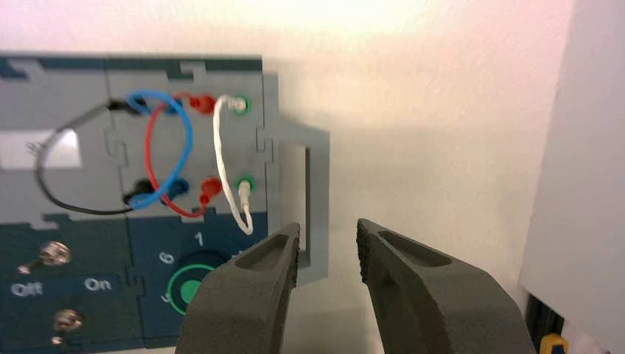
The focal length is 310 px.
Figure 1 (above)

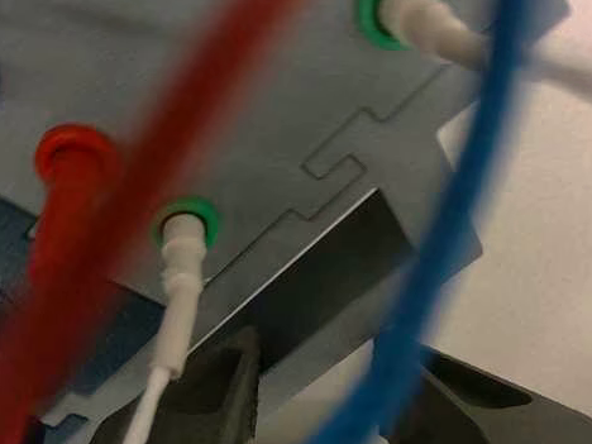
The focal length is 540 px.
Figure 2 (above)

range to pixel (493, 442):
7.5 cm.
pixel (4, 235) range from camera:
19.5 cm.
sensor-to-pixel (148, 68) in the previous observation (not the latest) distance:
20.3 cm.
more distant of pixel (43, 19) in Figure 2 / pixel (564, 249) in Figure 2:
Pixel (564, 249) in Figure 2.
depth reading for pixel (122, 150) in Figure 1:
21.1 cm.
